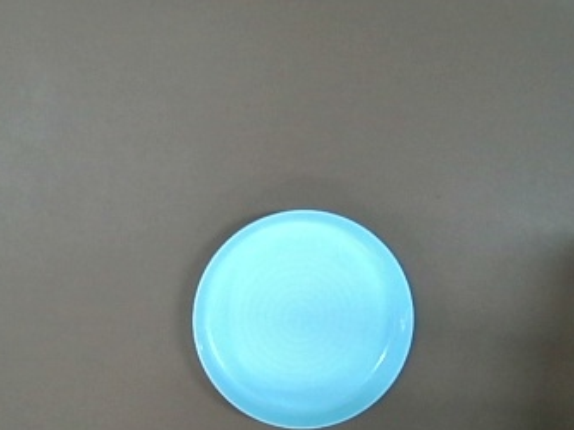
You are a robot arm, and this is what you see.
Exceeds 320mm in width: the round pale blue plate at (305, 300)? Answer yes or no.
no
From the camera, how far is the round pale blue plate at (305, 300)?
Somewhere near 577mm.
